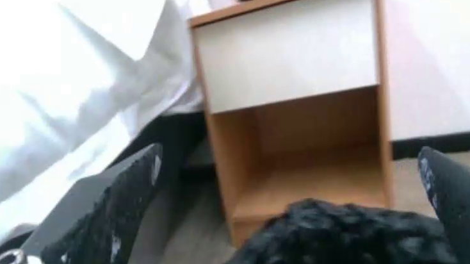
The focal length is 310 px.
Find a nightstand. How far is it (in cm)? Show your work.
Pixel: (292, 60)
Edges: (207, 127), (387, 89)
Span in pixels = √((387 - 207)² + (127 - 89)²) = 184 px
Real span ≈ 39.3 cm
Distance = focal length · real span / span in pixels = 310 · 39.3 / 184 = 66.2 cm
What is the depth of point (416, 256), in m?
0.274
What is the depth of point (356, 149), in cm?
90.1
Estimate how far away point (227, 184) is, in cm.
77.0
